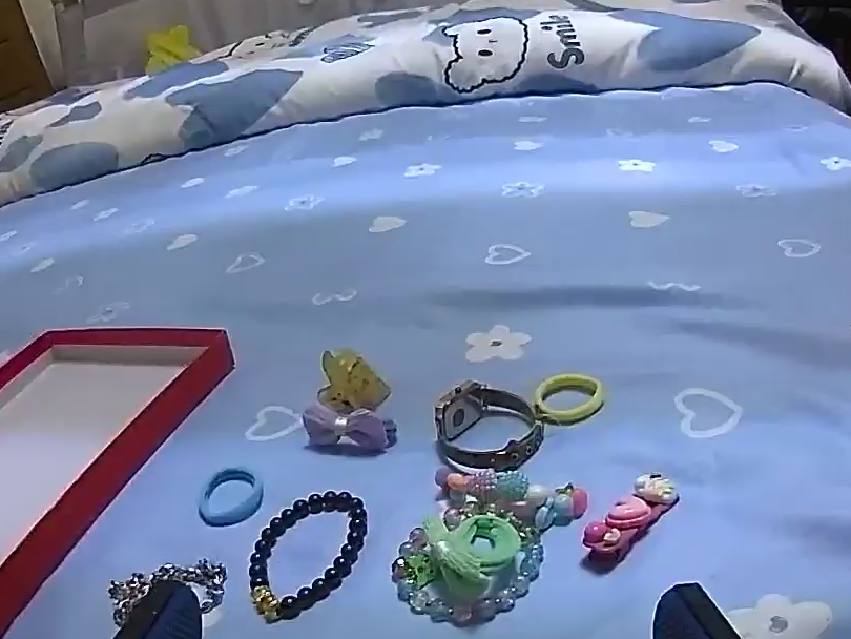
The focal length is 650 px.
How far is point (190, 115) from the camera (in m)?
1.07
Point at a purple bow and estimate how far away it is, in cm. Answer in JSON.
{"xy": [370, 432], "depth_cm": 35.8}
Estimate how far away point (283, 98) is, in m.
1.04
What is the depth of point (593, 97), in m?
0.95
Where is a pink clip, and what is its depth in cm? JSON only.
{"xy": [609, 536], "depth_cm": 26.9}
